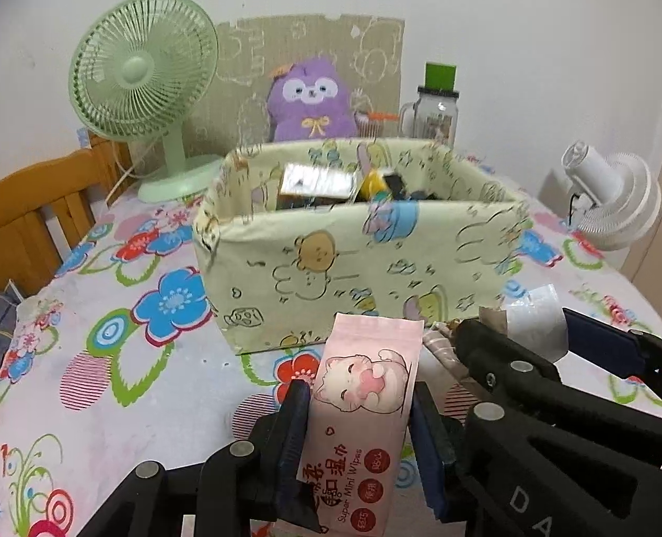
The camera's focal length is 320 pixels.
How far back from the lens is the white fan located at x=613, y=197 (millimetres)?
532 mm
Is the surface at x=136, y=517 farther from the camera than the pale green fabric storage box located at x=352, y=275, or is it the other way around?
The pale green fabric storage box located at x=352, y=275
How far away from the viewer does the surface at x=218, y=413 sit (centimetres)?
17.0 cm
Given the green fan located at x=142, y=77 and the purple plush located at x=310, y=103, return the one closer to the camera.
The green fan
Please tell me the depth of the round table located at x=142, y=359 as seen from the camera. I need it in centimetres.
20.4 cm
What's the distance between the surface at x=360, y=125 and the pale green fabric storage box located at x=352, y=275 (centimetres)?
45.0 cm
